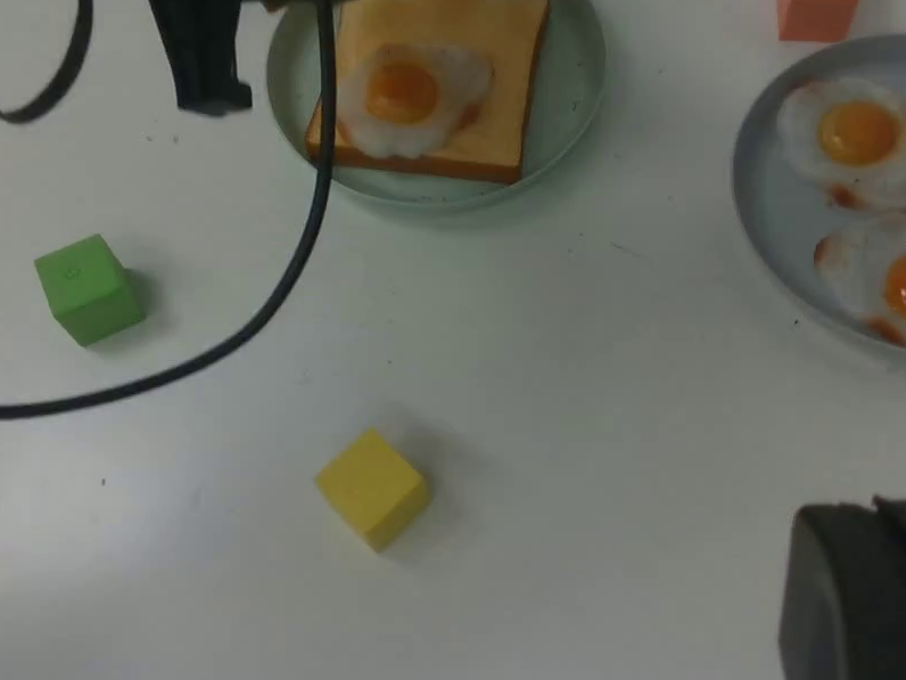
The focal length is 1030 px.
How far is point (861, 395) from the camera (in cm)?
48.6
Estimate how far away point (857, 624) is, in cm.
8.8
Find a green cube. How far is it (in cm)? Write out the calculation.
Pixel: (84, 278)
Opposite edges: (67, 246), (108, 335)
Span in the image = sqrt((108 - 67)**2 + (335 - 246)**2) = 98 px
Real span ~ 4.7 cm
Distance = focal length * real span / span in the image = 1030 * 4.7 / 98 = 49.4 cm
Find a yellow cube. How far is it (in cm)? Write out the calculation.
Pixel: (372, 486)
Opposite edges: (341, 454), (408, 524)
Span in the image = sqrt((408 - 341)**2 + (524 - 454)**2) = 97 px
Real span ~ 4.3 cm
Distance = focal length * real span / span in the image = 1030 * 4.3 / 97 = 45.7 cm
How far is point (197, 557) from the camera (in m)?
0.472
